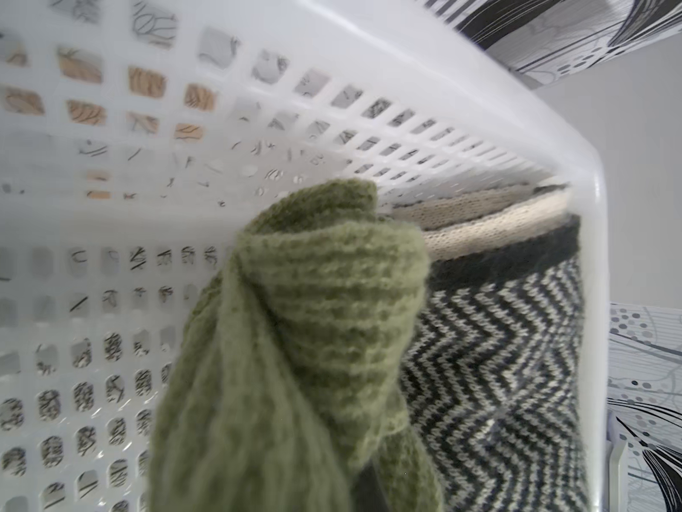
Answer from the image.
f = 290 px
Which one is more distant from the lens: the point at 500,104 or the point at 34,104?
=> The point at 500,104.
I'd like the distance from the camera to the point at 372,159. Measure in millimetres. A rough figure will do. Don't use digits.
=> One hundred seventeen millimetres.
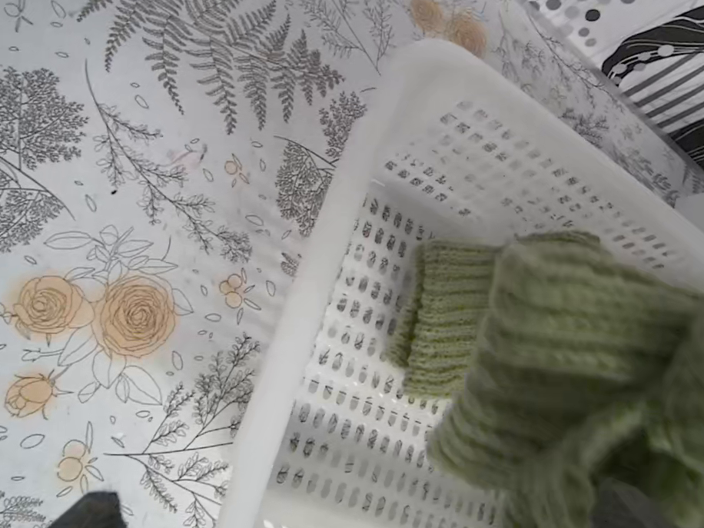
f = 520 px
Which one is more distant from the lens: the point at 644,13 or the point at 532,219?
=> The point at 644,13.
I'd like the distance from the camera to the point at 512,120. Measure in millimetres. A rough figure will do. Don't use digits.
=> Two hundred eighty-five millimetres.
